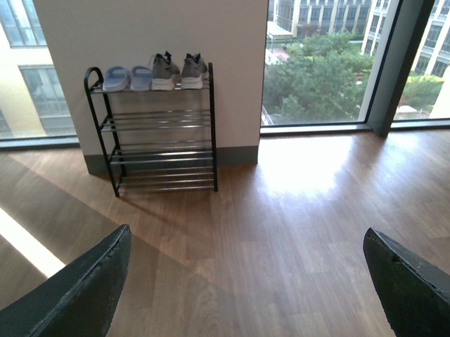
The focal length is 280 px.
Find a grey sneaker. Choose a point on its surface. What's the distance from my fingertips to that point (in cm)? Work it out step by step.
Where the fingertips would meet: pixel (247, 234), depth ≈ 10.0 cm
Grey sneaker: pixel (166, 71), depth ≈ 112.4 cm
Forward = object depth − fingertip depth = 112.4 − 10.0 = 102.4 cm
Right of the fingertips ≈ -24.5 cm
Down from the fingertips ≈ -42.6 cm
Straight-line distance = √(forward² + right² + down²) = √(102.4² + (-24.5)² + (-42.6)²) = 113.6 cm
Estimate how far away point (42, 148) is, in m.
1.673
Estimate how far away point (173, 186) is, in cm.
137.2
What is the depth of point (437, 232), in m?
1.122
